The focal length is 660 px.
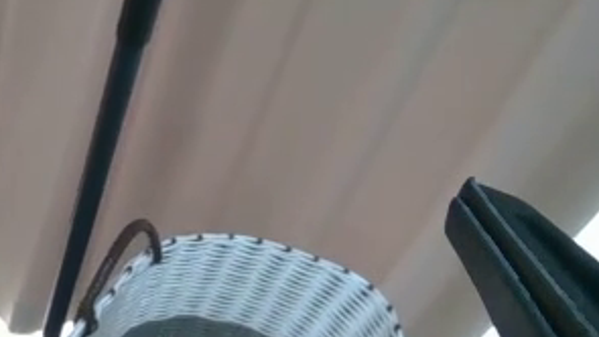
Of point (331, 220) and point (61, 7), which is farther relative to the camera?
point (331, 220)

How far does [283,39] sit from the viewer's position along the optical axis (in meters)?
0.85

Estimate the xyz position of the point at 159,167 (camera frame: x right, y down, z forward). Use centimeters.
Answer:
(-19.9, -0.2, 92.9)

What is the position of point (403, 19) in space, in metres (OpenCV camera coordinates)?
(0.122, -0.182, 0.878)

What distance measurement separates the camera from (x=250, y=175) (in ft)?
3.21

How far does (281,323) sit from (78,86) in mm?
393

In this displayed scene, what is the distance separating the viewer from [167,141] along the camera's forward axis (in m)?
0.91

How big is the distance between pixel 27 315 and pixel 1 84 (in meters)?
0.40

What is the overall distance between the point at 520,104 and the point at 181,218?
1.614 ft

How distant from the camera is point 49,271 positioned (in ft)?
3.24

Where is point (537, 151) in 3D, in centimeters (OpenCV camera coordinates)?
(30.9, -2.0, 96.1)

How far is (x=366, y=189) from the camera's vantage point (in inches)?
41.05

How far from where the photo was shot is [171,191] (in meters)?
0.96

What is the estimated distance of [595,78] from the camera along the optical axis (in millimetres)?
911

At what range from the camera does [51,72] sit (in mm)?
790

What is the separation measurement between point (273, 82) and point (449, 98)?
247 mm

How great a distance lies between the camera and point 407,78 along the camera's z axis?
93.3 cm

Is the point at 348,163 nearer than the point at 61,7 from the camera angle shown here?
No

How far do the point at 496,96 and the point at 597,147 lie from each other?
138 millimetres

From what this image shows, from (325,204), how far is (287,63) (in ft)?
0.84
